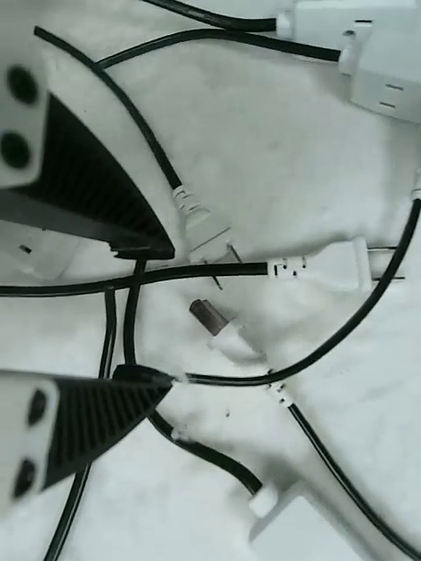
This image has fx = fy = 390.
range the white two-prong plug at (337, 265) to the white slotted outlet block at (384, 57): 8 cm
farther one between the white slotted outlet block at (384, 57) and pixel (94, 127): pixel (94, 127)
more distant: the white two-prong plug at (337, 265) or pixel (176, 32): pixel (176, 32)
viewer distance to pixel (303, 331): 16 cm
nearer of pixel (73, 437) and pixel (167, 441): pixel (73, 437)
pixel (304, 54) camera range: 18 cm
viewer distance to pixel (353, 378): 16 cm
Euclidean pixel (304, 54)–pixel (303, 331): 13 cm
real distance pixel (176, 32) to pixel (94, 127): 7 cm
